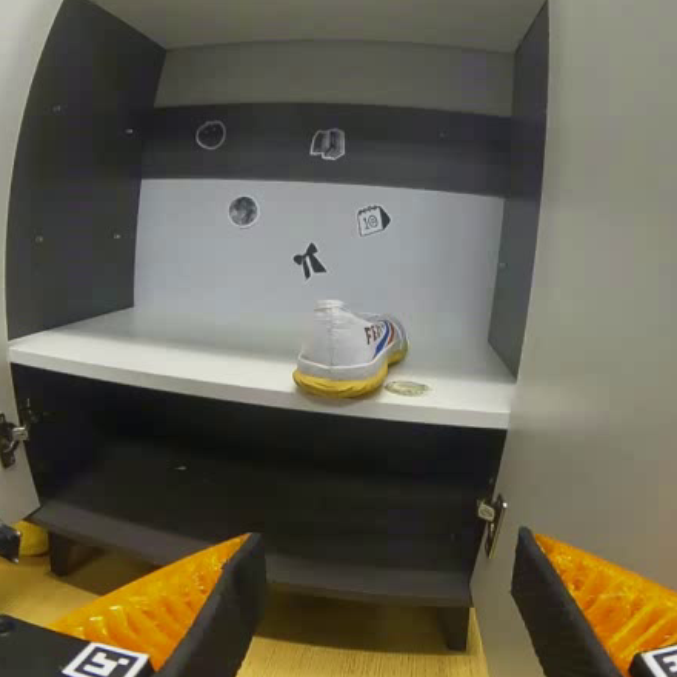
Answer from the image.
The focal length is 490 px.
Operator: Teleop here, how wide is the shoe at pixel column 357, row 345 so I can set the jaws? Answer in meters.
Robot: approximately 0.065 m
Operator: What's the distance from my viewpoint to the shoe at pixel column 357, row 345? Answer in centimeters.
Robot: approximately 34.1 cm
